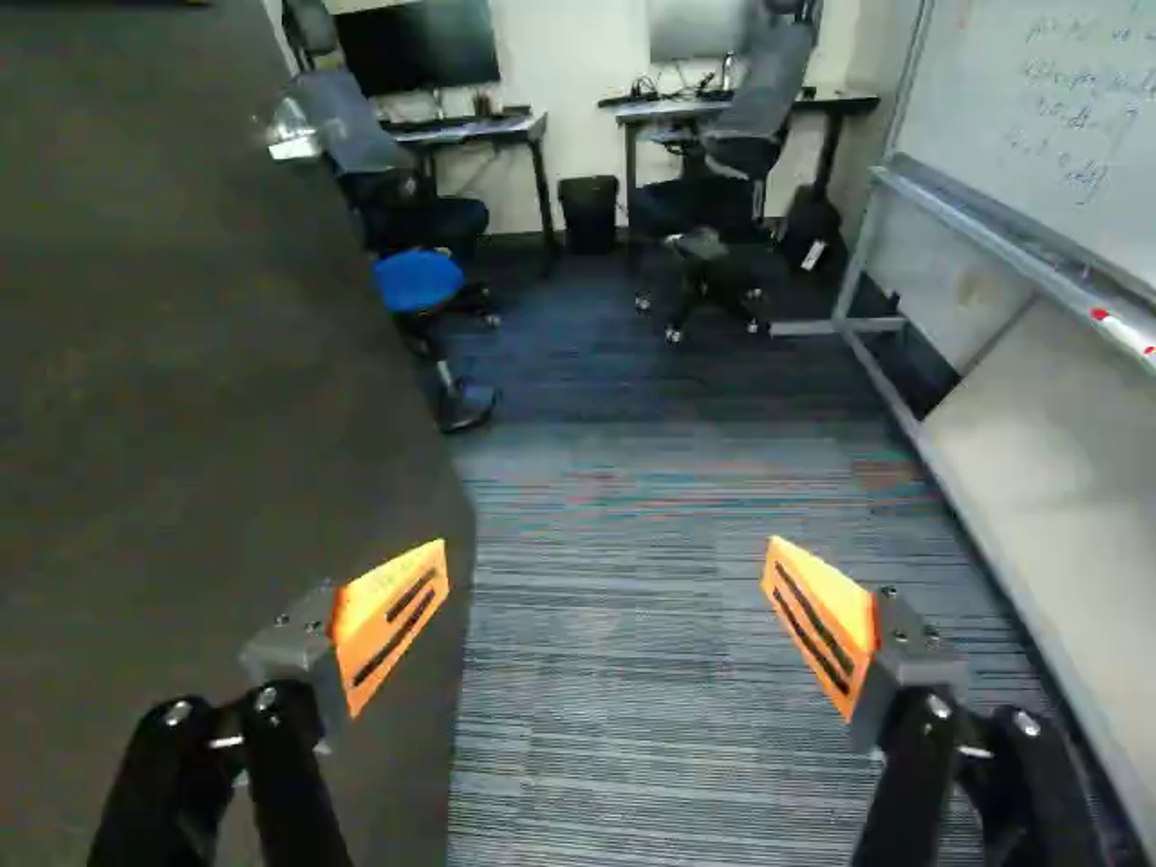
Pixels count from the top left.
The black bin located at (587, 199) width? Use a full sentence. Measured across, the black bin located at (587, 199) comes to 0.32 m.
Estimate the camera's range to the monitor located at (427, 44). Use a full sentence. The monitor located at (427, 44) appears at a camera distance of 2.20 m.
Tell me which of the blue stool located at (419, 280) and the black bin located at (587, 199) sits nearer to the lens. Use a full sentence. Between the blue stool located at (419, 280) and the black bin located at (587, 199), the one more in the foreground is the blue stool.
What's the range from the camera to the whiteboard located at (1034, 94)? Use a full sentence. Seen from the camera, the whiteboard located at (1034, 94) lies at a depth of 0.84 m.
